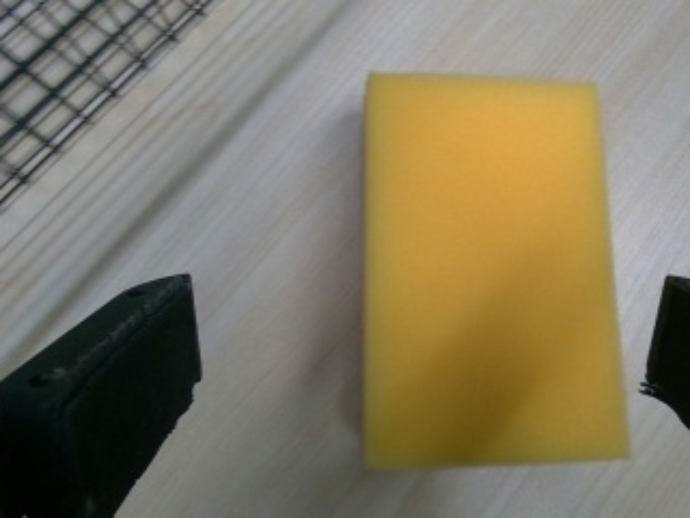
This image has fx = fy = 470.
The physical width of the sponge @ <486, 264> comes out to 6.9 centimetres.
The maximum extent of the sponge @ <486, 264> is roughly 10.6 centimetres.
From where the picture was taken, the sponge @ <486, 264> is about 12.7 centimetres away.
